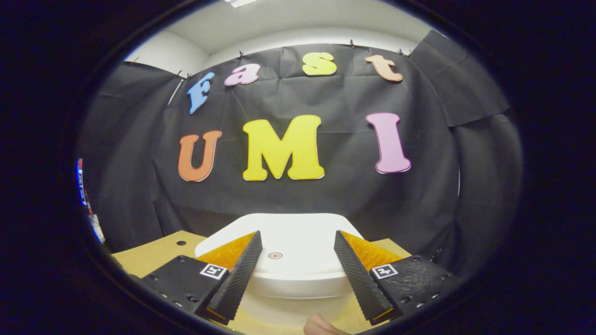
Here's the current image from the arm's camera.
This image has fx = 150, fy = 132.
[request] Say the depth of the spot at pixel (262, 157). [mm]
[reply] About 604 mm
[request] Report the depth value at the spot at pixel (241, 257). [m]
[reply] About 0.093 m
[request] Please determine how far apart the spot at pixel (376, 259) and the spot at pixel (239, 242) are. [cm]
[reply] About 12.5 cm
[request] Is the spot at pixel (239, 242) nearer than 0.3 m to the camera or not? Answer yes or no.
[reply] Yes
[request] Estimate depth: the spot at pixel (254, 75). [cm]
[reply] About 64.1 cm
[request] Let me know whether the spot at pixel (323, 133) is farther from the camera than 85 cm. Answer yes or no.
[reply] No
